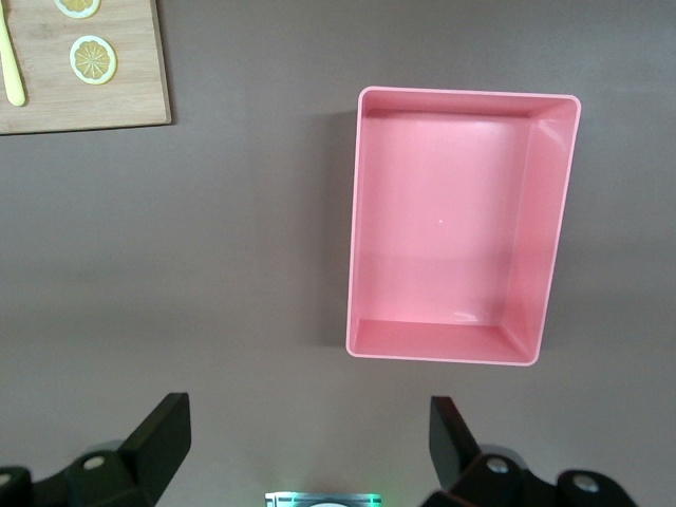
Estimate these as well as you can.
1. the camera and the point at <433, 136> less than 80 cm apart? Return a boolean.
True
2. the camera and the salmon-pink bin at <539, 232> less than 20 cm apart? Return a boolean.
False
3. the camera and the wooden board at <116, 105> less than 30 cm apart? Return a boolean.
False
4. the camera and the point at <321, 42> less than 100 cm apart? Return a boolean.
True
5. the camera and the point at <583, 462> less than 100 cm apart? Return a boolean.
True
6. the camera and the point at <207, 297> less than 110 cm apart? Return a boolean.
True
